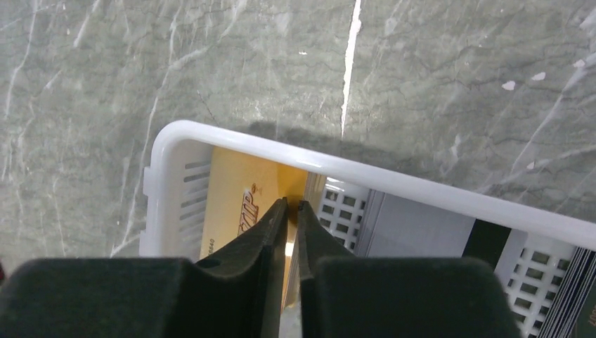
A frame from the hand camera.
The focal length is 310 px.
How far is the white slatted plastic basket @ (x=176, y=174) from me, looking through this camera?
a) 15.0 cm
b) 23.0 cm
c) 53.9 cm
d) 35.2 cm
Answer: a
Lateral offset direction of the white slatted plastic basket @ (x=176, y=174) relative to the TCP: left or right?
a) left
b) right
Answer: a
